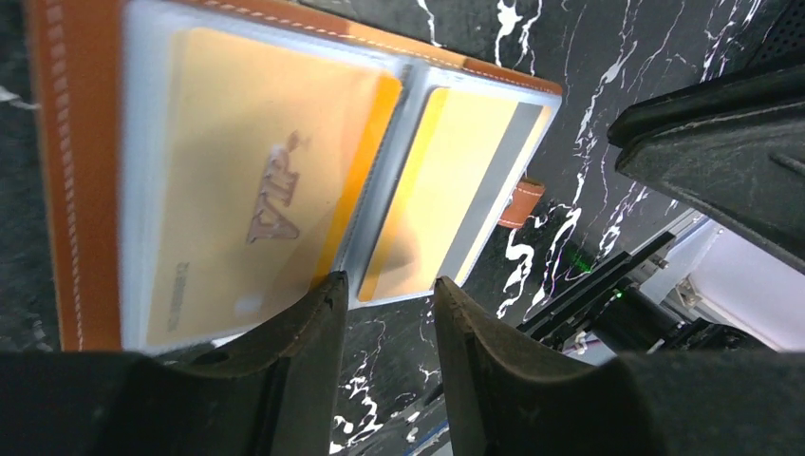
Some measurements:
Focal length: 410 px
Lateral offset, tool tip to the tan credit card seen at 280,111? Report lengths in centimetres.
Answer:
My estimate is 2.4 cm left.
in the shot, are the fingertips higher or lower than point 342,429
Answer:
The fingertips are higher in the shot.
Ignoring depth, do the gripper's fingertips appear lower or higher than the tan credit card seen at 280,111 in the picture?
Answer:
In the picture, the gripper's fingertips appear lower than the tan credit card seen at 280,111.
